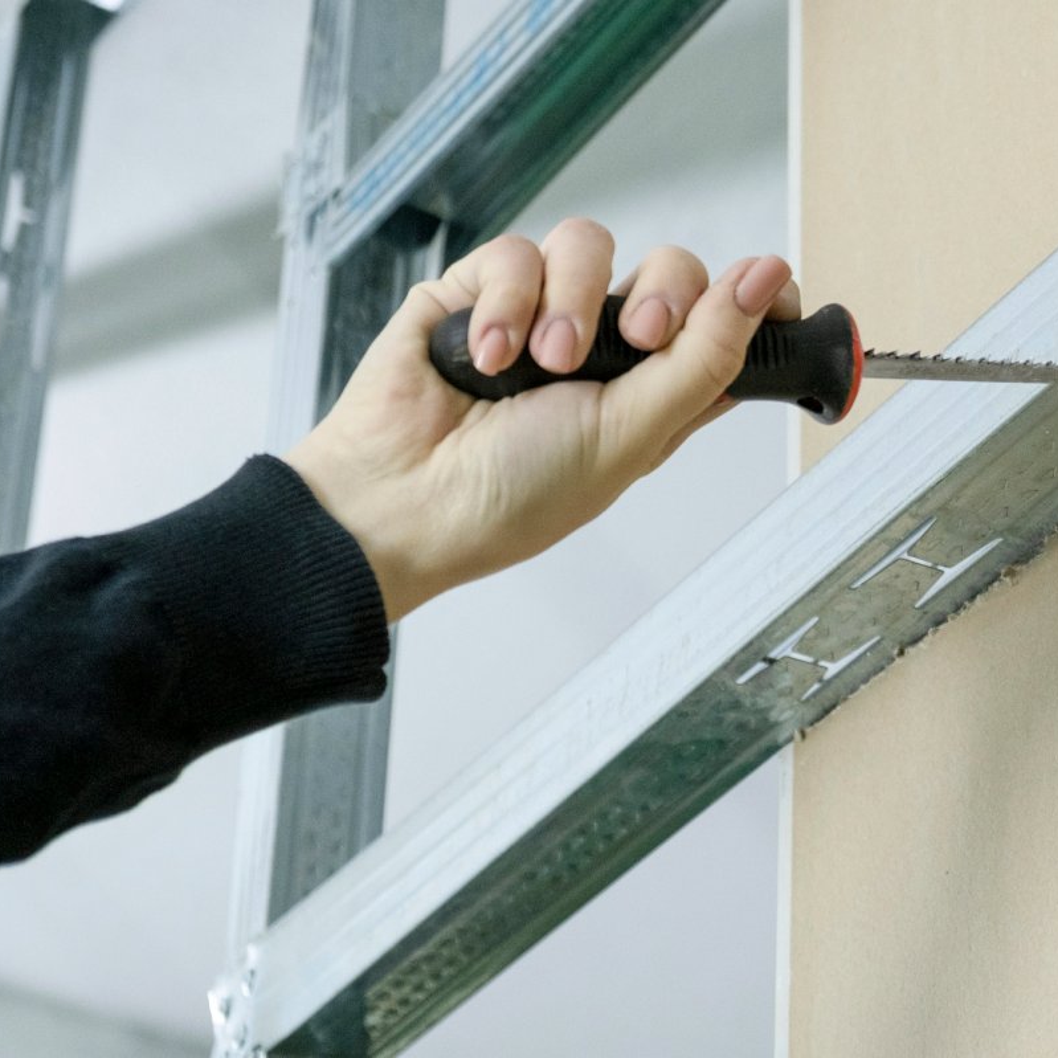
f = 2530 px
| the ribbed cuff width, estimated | 3.0 inches |
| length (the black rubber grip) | 5.2 inches |
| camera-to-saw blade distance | 30.5 inches |
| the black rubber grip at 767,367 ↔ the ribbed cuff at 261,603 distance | 7.0 inches |
